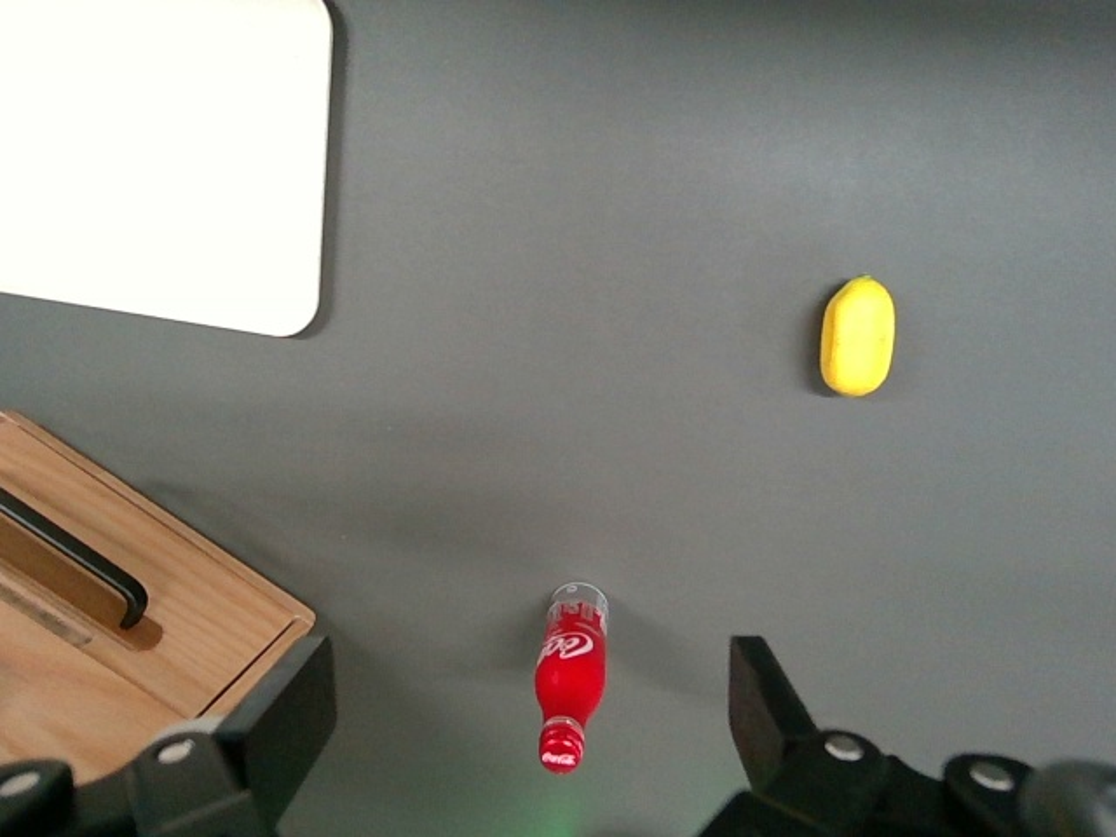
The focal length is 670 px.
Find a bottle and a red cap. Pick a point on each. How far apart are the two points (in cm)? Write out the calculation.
Bottle: pixel (571, 661), depth ≈ 48.3 cm
Red cap: pixel (564, 736), depth ≈ 42.7 cm
Difference across the image ≈ 2.8 cm
Depth difference = 48.3 - 42.7 = 5.6 cm
Total distance = sqrt(difference across the image^2 + depth difference^2) = sqrt(2.8^2 + 5.6^2) = 6.3 cm
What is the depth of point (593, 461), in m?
0.566
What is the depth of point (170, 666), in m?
0.491
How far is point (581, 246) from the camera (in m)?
0.524
